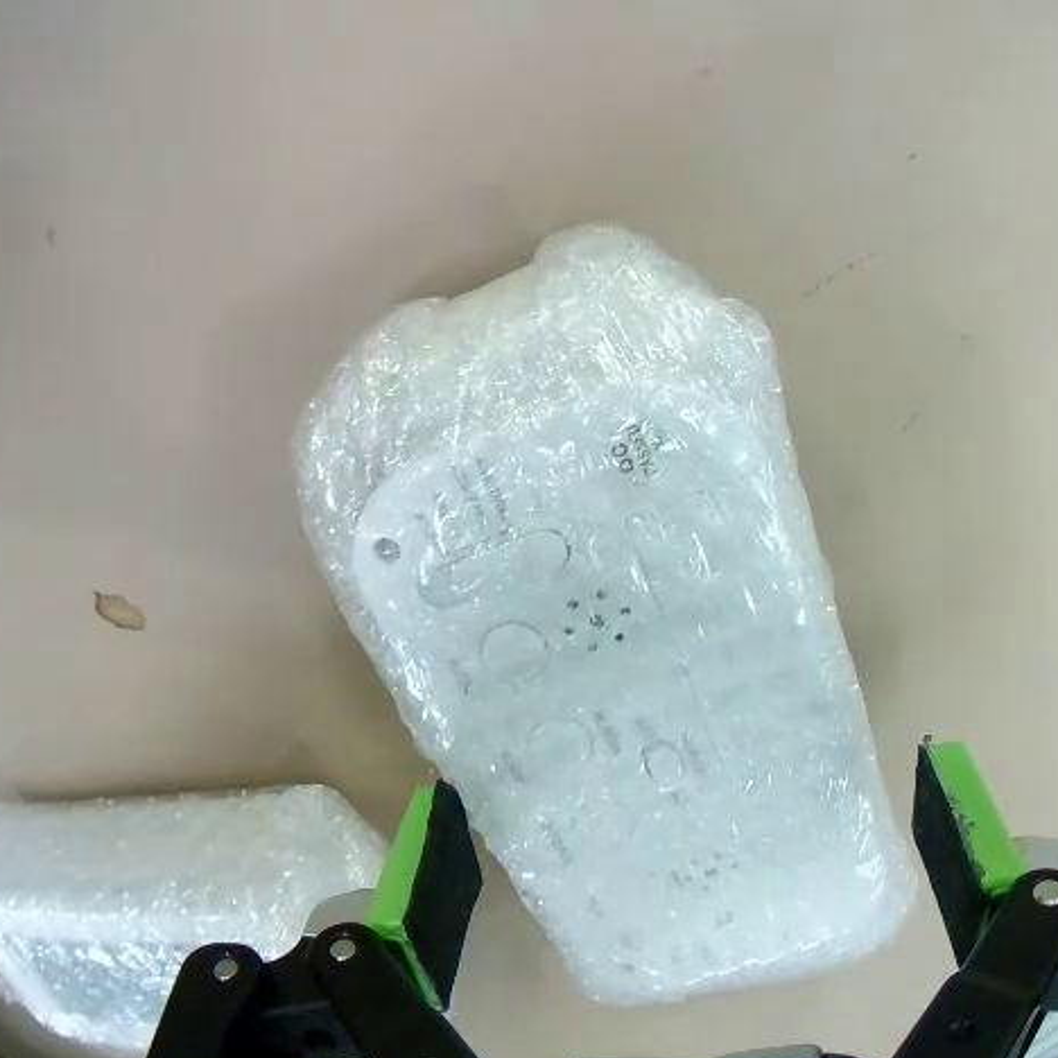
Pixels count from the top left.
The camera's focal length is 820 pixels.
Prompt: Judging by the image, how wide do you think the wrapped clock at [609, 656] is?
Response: My estimate is 7.8cm.

